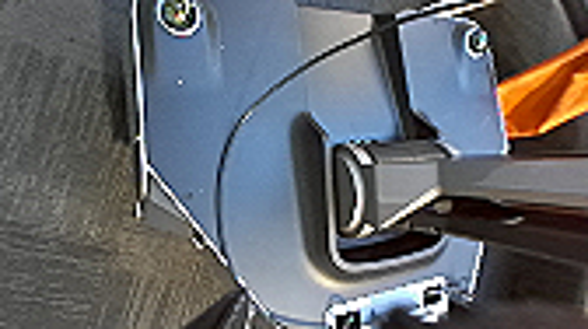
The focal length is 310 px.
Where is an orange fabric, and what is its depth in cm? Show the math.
Position in the image: (540, 96)
Opposite edges: (538, 69), (565, 121)
Size in pixels = √((565 - 538)² + (121 - 69)²) = 59 px
Actual size ≈ 15.0 cm
Depth = focal length × actual size / size in pixels = 310 × 15.0 / 59 = 78.8 cm
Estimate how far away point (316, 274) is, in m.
0.447
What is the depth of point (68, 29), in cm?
58.7
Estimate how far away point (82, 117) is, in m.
0.609
